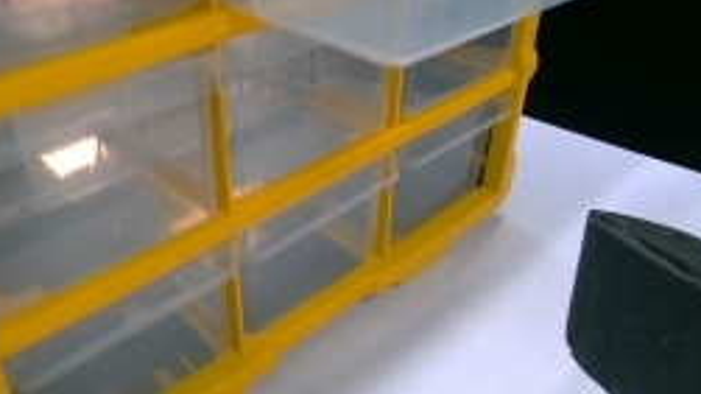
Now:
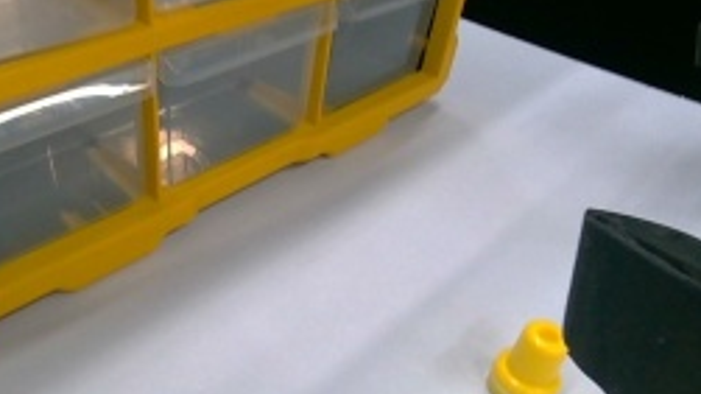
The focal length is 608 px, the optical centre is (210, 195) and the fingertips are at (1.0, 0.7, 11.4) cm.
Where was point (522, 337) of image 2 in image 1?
out of view
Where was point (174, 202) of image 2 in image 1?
[256, 354]
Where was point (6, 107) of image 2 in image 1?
[110, 303]
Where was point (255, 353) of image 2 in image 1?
out of view
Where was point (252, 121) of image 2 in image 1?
[325, 259]
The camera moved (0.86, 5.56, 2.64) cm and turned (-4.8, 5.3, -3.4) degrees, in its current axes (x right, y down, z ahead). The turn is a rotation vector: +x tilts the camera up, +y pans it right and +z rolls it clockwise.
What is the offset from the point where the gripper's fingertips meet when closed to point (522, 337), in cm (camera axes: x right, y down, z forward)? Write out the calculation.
Match in image 1: out of view, so can't triangulate
Estimated depth: about 24.2 cm
Right of the camera = (x - centre x) * depth / focal length = (522 - 210) * 24.2 / 608 = 12.4 cm
Down from the camera = (y - centre y) * depth / focal length = (337 - 195) * 24.2 / 608 = 5.7 cm
Offset = (right, down, depth) - fingertips = (12.4, 5.7, 24.2) - (1.0, 0.7, 11.4) = (11.4, 5.0, 12.8) cm
Between the fingers? no
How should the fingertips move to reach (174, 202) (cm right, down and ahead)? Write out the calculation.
Match in image 1: (256, 354)
Lens distortion: small
With the camera's turn undone = (256, 354) rotated by (4.8, -5.3, 3.4) degrees = (192, 301)
Shift in y = 301 - 202 = 99 px
Pixels from centre = 301 - 195 = 106 px
Depth = (focal length * move down - pixels from centre * move ahead) / shift = (608 * 5.56 - 106 * 2.64) / 99 = (3380.48 - 279.84) / 99 = 3100.64 / 99 = 31.3 cm
Right of the camera = (x - centre x) * depth / focal length = (174 - 210) * 31.3 / 608 = -1.9 cm
Down from the camera = (y - centre y) * depth / focal length = (202 - 195) * 31.3 / 608 = 0.4 cm
Offset = (right, down, depth) - fingertips = (-1.9, 0.4, 31.3) - (1.0, 0.7, 11.4) = (-2.9, -0.3, 19.9) cm
Between the fingers? no
